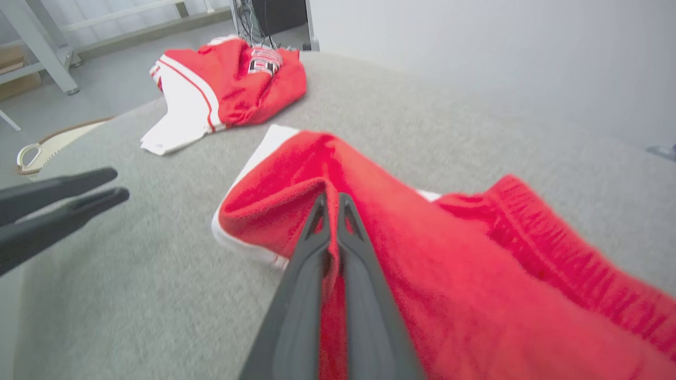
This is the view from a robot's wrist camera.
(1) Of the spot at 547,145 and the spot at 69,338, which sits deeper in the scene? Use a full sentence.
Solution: Of the spot at 547,145 and the spot at 69,338, the one sitting further away is the spot at 547,145.
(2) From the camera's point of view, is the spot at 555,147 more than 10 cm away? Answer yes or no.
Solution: yes
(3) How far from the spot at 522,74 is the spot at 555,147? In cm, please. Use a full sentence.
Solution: In the real scene, the spot at 555,147 and the spot at 522,74 are separated by 37.5 cm, point to point.
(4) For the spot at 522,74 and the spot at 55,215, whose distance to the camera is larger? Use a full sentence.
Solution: Ranking the spot at 522,74 and the spot at 55,215 by depth, the farther comes out as the spot at 522,74.
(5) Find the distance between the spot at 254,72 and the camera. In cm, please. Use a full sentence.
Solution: The image puts the spot at 254,72 at a depth of 29.3 cm.
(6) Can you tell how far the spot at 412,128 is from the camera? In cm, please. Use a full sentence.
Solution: Seen from the camera, the spot at 412,128 lies at a depth of 25.0 cm.
